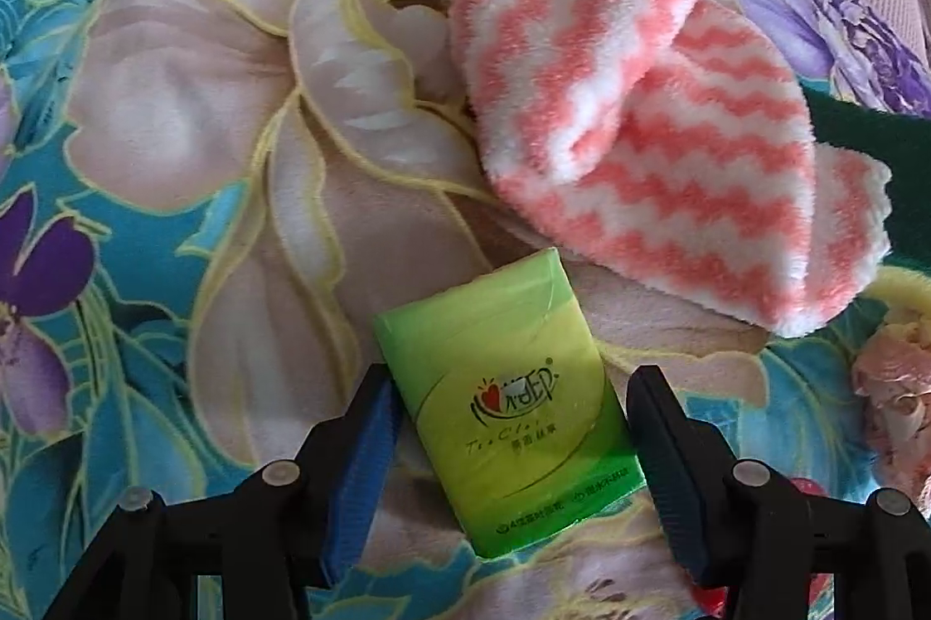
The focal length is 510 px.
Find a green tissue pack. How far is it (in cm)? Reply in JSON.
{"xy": [496, 366], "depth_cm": 10.9}
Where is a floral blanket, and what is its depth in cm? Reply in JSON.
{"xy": [150, 168], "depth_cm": 11.8}
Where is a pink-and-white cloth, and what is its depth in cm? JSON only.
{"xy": [647, 127], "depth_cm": 13.3}
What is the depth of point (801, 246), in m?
0.113
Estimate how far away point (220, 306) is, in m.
0.117
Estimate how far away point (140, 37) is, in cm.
12.3
